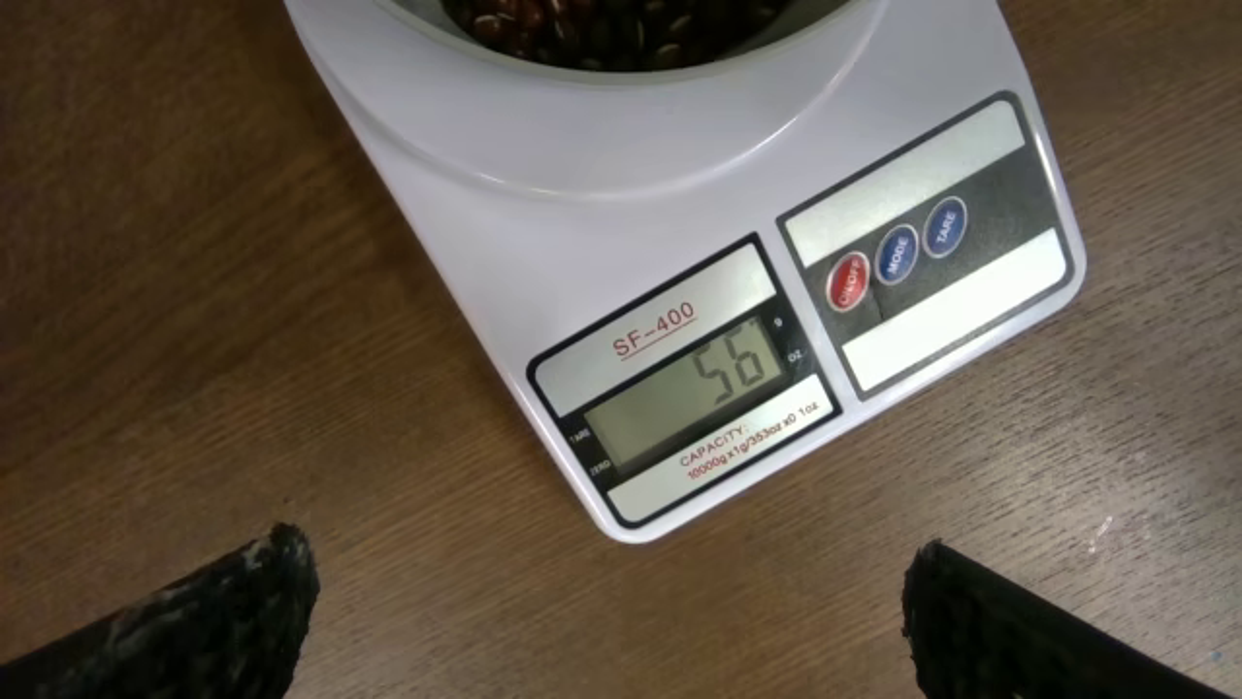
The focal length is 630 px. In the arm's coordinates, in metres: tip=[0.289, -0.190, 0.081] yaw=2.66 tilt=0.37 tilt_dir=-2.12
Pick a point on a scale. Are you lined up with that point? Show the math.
Scale: at (744, 235)
Where the gripper would land: (610, 454)
Offset right in the image ≈ 0.033 m
Offset up in the image ≈ 0.058 m
Image right, in the arm's axes = (cos(yaw), sin(yaw)) = (cos(2.66), sin(2.66)) = (-0.886, 0.463)
Image up, in the arm's axes = (-sin(yaw), cos(yaw)) = (-0.463, -0.886)
Move = offset right × image right + offset up × image up = 0.033 × (-0.886, 0.463) + 0.058 × (-0.463, -0.886) = (-0.056, -0.036) m
Target = tip + move = (0.289, -0.190) + (-0.056, -0.036) = (0.233, -0.226) m
Distance to move = √((-0.056)² + (-0.036)²) = 0.067 m
Lined up (within 0.02 m)? 0.067 ≥ 0.02, so no
